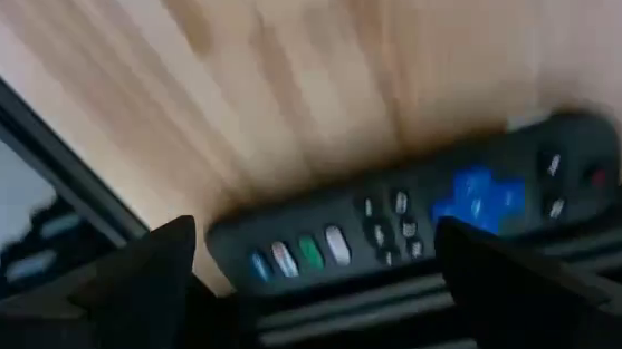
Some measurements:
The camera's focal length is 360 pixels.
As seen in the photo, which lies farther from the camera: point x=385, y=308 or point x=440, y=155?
point x=385, y=308
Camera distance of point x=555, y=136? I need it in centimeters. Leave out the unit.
12.0
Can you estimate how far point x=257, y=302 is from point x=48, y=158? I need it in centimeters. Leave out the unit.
11.0
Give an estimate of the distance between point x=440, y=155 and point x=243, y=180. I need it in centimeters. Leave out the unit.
7.6
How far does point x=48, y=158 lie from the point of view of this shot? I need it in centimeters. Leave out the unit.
14.1
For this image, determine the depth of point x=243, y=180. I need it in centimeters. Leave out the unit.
14.9
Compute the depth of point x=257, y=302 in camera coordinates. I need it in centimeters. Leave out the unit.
17.2
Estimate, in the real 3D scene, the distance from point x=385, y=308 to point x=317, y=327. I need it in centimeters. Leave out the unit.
3.4
